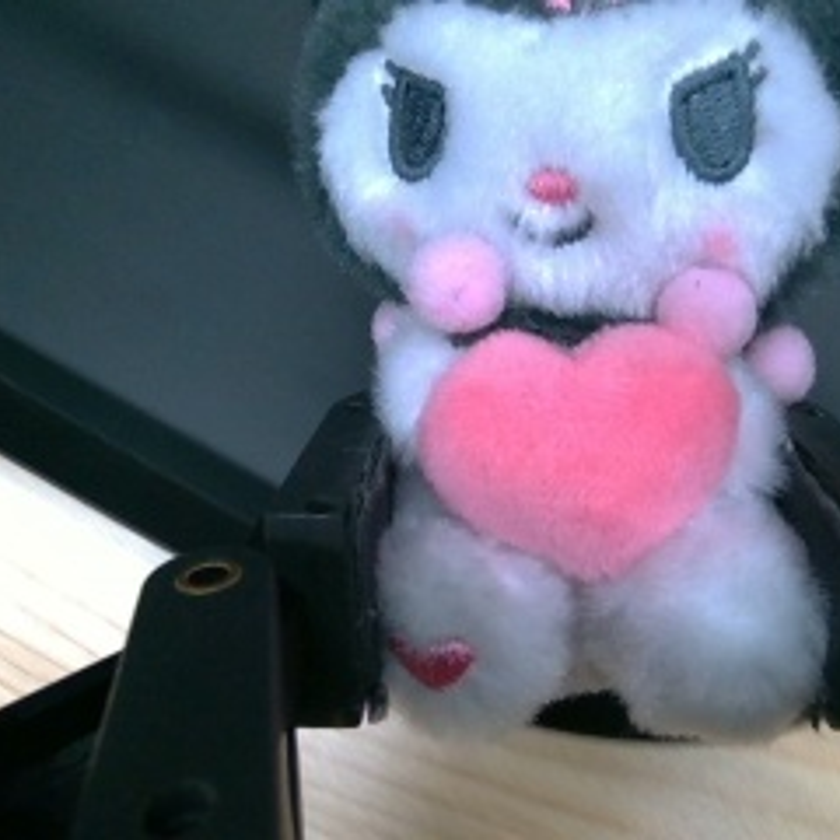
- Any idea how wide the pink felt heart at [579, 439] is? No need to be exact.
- Approx. 1 inch.
